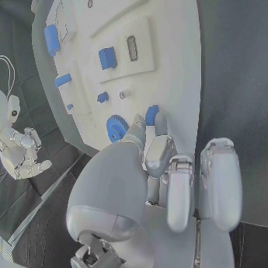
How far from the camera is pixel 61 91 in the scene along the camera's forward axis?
0.275 metres

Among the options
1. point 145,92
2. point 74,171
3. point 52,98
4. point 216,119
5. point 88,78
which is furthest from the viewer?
point 74,171

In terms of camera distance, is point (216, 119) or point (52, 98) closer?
point (216, 119)

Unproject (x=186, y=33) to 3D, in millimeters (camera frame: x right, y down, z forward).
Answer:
(50, -81, 81)

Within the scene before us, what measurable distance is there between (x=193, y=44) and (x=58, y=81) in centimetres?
25.0

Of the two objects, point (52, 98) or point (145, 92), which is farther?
point (52, 98)

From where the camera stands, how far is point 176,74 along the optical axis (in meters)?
0.106

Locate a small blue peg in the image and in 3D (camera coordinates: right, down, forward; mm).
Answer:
[151, 116], at (22, -18, 130)

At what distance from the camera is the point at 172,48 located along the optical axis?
0.095m

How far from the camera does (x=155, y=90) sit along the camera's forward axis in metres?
0.130

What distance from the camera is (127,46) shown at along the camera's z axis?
0.116 meters

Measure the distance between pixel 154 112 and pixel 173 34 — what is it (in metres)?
0.077

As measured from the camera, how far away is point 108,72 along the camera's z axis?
155mm

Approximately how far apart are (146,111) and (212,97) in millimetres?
90

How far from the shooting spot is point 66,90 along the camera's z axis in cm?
25.4

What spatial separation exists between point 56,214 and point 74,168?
382 millimetres

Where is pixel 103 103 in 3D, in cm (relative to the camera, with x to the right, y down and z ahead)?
(-5.9, -4.9, 20.2)

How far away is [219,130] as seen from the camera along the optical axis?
105mm
